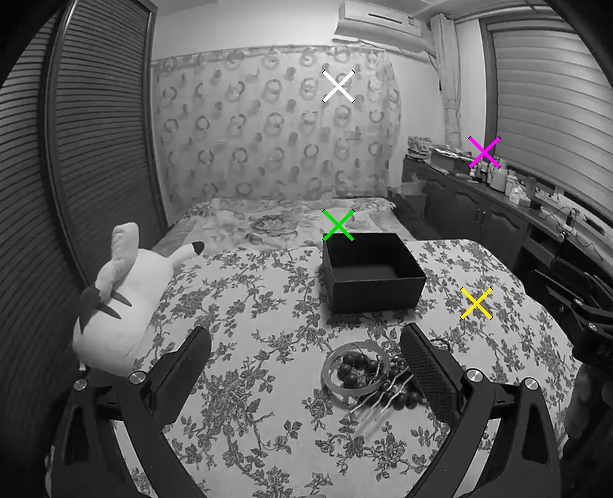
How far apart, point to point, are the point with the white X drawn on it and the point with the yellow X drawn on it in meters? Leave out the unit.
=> 2.1
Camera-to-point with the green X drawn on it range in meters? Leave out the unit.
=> 1.2
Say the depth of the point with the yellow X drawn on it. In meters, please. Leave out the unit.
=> 0.3
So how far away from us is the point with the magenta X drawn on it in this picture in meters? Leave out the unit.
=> 1.4
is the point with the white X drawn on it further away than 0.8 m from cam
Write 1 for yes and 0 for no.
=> 1
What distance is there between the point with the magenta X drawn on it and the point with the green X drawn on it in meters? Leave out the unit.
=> 1.6
